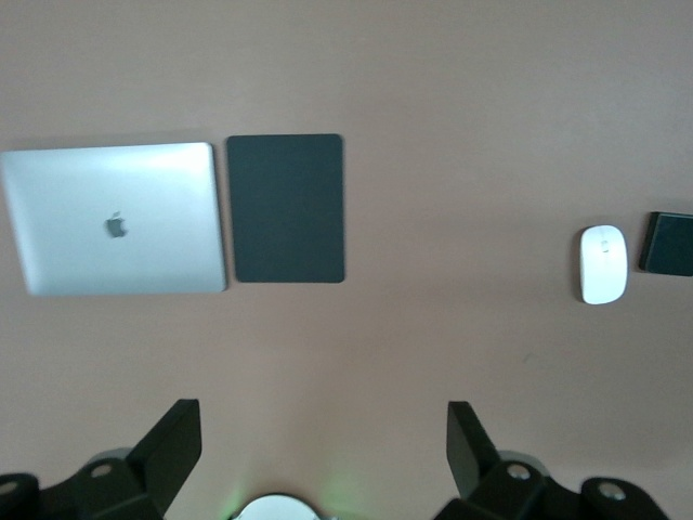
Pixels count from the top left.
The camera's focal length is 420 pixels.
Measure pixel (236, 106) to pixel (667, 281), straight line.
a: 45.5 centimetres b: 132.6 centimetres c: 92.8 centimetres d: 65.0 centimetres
d

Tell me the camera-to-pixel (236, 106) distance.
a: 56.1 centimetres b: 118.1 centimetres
a

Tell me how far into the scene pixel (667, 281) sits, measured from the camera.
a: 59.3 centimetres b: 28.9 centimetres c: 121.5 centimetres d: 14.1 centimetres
a

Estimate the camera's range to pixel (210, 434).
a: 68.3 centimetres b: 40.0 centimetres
a

